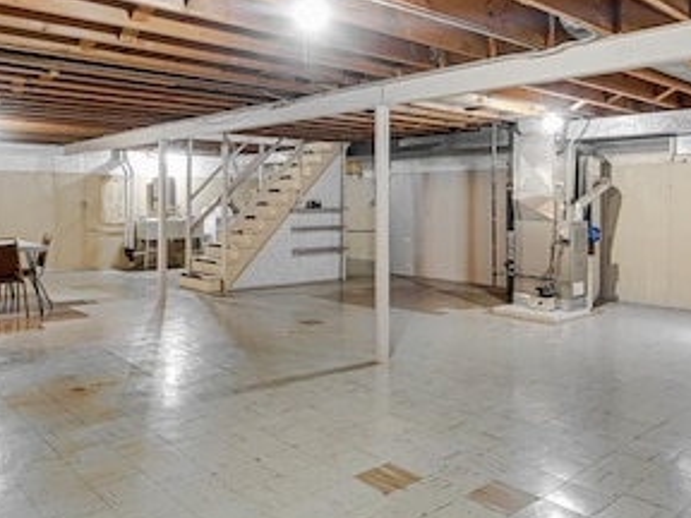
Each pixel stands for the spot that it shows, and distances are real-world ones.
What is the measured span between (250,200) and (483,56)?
247 inches

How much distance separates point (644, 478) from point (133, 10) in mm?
3615

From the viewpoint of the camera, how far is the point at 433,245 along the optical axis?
401 inches

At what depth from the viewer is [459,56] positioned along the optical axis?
4.31 metres

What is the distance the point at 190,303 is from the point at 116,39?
4737mm

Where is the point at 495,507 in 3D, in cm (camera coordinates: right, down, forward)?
(65, 105, 279)

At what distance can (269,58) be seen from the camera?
14.6 feet

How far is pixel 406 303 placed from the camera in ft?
26.3

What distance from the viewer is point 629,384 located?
4.51 metres

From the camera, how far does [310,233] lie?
9719mm

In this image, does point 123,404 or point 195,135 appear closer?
point 123,404

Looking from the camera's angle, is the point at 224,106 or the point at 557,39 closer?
the point at 557,39

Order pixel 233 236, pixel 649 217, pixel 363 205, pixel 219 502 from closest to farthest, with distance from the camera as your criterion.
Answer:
1. pixel 219 502
2. pixel 649 217
3. pixel 233 236
4. pixel 363 205

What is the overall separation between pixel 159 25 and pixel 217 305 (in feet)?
15.7

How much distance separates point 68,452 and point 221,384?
1287 mm

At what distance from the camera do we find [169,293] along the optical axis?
8869mm

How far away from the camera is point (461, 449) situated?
3404 millimetres

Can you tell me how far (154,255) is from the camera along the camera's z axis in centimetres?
1143

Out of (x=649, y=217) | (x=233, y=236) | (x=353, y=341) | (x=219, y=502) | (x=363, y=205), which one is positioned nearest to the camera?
(x=219, y=502)

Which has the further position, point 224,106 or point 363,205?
point 363,205

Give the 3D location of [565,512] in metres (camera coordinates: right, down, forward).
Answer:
(0.94, 1.06, 2.74)

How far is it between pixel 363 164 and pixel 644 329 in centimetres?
640

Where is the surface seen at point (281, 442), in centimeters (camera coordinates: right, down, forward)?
(-33, 98, 354)
